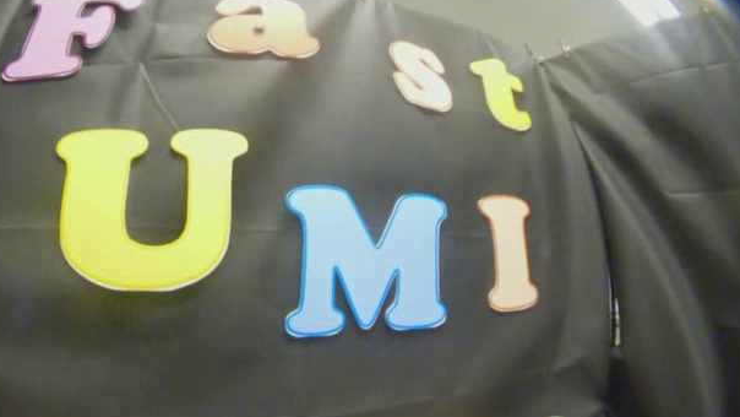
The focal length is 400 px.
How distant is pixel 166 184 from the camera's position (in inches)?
24.67

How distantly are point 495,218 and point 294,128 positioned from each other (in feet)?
1.736

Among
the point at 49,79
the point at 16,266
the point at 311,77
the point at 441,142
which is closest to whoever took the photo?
the point at 16,266

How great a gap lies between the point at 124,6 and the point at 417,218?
874 millimetres

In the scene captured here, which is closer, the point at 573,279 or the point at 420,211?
the point at 420,211

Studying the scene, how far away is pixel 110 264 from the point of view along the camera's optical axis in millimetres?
525

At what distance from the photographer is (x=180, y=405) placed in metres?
0.529

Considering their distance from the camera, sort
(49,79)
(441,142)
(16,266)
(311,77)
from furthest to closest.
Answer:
(441,142) > (311,77) > (49,79) > (16,266)

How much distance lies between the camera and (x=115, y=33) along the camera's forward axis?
65.9 cm

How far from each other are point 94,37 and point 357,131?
631 mm

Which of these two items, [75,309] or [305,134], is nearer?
[75,309]

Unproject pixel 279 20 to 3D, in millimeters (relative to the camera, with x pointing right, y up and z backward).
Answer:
(-172, 531, -849)

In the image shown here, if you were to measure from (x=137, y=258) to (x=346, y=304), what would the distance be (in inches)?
15.58

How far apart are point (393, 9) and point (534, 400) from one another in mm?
1288

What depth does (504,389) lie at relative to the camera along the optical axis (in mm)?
862

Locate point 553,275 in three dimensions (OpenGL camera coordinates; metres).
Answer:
(0.533, -0.179, -1.017)

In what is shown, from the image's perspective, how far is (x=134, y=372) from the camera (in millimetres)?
504

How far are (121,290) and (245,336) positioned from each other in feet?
0.768

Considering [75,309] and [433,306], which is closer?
[75,309]

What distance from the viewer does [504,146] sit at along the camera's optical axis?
105.5 cm

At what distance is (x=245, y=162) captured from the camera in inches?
27.86

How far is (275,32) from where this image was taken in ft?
2.728

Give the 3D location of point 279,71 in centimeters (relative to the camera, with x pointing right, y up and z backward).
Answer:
(-17.1, 34.3, -79.7)
